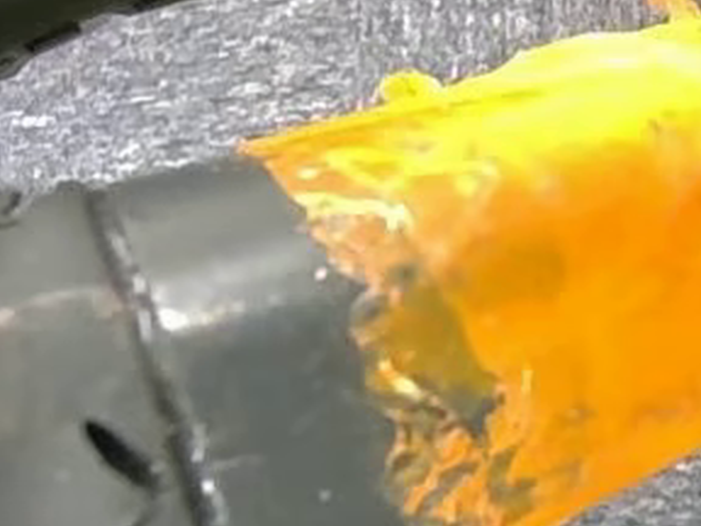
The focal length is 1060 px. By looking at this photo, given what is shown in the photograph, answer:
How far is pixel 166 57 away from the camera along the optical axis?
3.103ft

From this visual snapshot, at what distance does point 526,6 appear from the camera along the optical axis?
2.361 ft

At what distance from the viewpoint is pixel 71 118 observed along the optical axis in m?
1.00

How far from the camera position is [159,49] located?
3.125 ft
